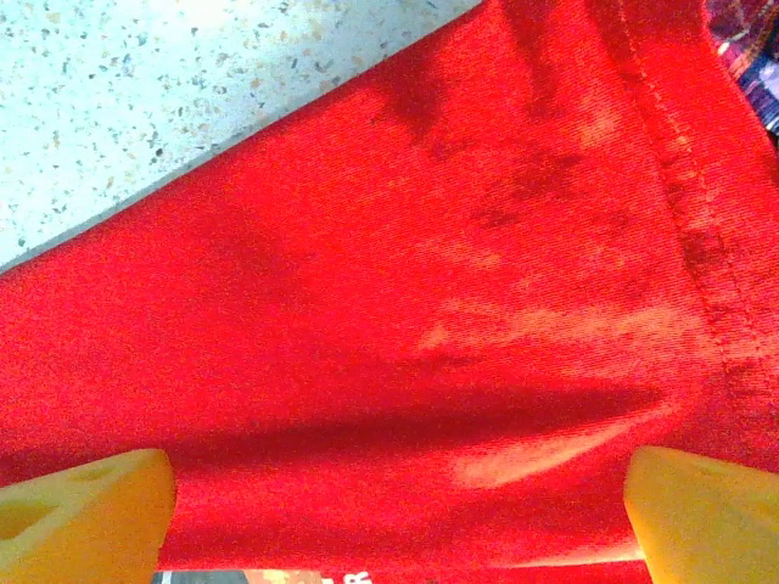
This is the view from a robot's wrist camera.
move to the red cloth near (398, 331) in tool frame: right 0.000 metres, up 0.005 metres and forward 0.046 metres
